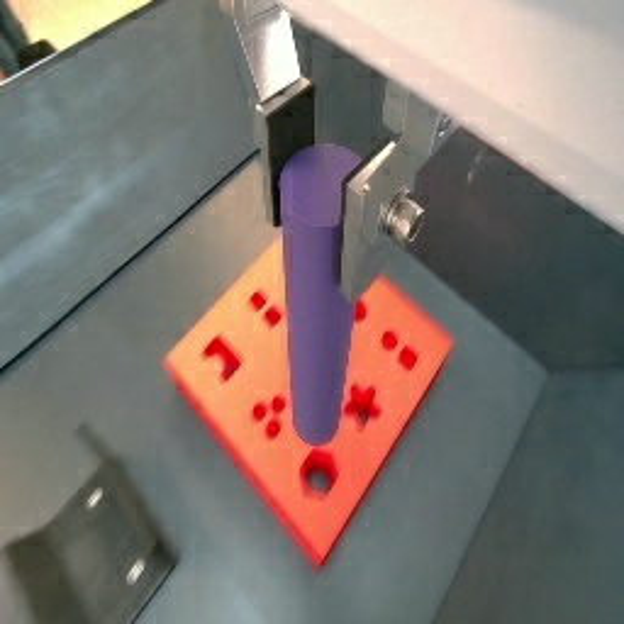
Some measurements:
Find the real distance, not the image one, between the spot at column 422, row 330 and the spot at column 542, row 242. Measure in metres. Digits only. 0.141
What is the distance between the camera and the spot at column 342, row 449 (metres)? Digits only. 0.379
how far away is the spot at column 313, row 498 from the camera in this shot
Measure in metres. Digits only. 0.359
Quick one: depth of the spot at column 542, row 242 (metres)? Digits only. 0.398
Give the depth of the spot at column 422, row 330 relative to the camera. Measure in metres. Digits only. 0.437
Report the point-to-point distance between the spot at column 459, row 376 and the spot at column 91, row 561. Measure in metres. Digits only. 0.433
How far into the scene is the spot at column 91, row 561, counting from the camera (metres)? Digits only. 0.373
